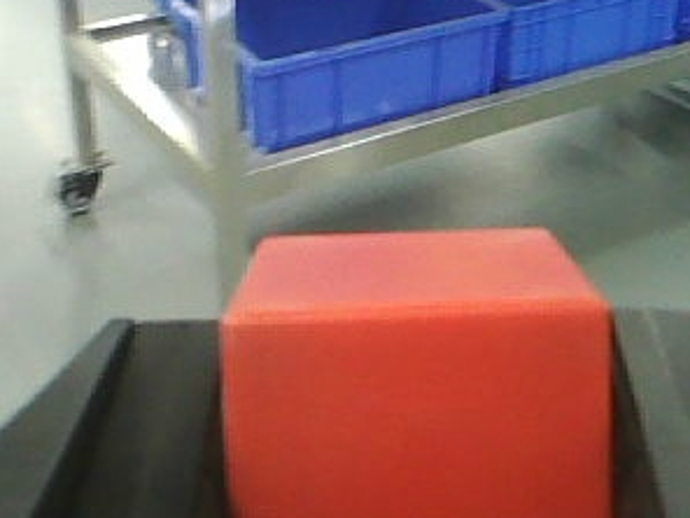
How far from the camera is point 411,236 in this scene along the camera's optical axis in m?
0.115

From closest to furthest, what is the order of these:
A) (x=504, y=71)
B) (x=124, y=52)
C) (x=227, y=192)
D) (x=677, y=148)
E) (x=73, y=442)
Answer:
(x=73, y=442) → (x=227, y=192) → (x=504, y=71) → (x=124, y=52) → (x=677, y=148)

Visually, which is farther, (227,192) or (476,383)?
(227,192)

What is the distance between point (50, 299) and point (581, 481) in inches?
81.92

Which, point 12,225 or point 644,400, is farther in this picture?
point 12,225

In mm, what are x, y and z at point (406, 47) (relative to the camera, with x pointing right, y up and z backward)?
(95, 327, -1768)

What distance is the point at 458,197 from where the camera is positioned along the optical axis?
2.401m

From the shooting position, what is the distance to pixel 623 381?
3.96 inches

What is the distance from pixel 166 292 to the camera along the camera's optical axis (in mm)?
2108

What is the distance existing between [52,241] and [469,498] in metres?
2.258

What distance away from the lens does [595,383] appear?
0.332 feet

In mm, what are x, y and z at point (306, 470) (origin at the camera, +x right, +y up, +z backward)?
(-3, -18, -104)

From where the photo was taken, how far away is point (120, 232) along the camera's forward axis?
230.5cm

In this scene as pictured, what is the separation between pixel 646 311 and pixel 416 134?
1.721 m

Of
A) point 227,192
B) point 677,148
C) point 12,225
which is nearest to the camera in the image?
point 227,192

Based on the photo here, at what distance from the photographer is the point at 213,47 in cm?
155.3

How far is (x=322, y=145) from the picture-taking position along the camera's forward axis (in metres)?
1.762

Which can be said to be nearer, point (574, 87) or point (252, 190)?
point (252, 190)

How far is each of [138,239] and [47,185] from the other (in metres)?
0.333

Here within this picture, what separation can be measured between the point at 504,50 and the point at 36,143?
1.265 m

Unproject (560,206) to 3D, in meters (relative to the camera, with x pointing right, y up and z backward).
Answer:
(0.442, 0.105, -2.349)

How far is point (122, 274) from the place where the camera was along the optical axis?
7.128ft

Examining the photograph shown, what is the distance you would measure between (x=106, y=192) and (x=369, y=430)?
241.1 cm
